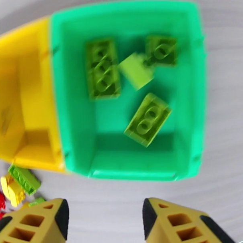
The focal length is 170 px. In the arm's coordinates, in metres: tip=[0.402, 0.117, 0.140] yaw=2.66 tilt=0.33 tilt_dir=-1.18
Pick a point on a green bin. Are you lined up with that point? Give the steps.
Green bin: at (133, 165)
Going straight down, the gripper lands at: (135, 137)
Offset right in the picture ≈ 0.003 m
Offset up in the picture ≈ -0.023 m
Picture right, in the arm's axes = (cos(yaw), sin(yaw)) = (cos(2.66), sin(2.66)) = (-0.886, 0.463)
Picture up, in the arm's axes = (-sin(yaw), cos(yaw)) = (-0.463, -0.886)
Move = offset right * picture right + offset up * picture up = 0.003 * (-0.886, 0.463) + (-0.023) * (-0.463, -0.886) = (0.008, 0.022) m
Target = tip + move = (0.402, 0.117) + (0.008, 0.022) = (0.410, 0.139) m
Length of the move = sqrt(0.008^2 + 0.022^2) = 0.023 m
Lined up (within 0.02 m)? 0.023 >= 0.02, so no
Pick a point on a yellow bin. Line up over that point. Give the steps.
Yellow bin: at (1, 80)
Going straight down, the gripper lands at: (135, 137)
Offset right in the picture ≈ -0.172 m
Offset up in the picture ≈ 0.078 m
Picture right, in the arm's axes = (cos(yaw), sin(yaw)) = (cos(2.66), sin(2.66)) = (-0.886, 0.463)
Picture up, in the arm's axes = (-sin(yaw), cos(yaw)) = (-0.463, -0.886)
Move = offset right * picture right + offset up * picture up = -0.172 * (-0.886, 0.463) + 0.078 * (-0.463, -0.886) = (0.116, -0.149) m
Target = tip + move = (0.402, 0.117) + (0.116, -0.149) = (0.518, -0.032) m
Length of the move = sqrt(0.116^2 + (-0.149)^2) = 0.189 m
Lined up before moving (within 0.02 m)? 0.189 >= 0.02, so no
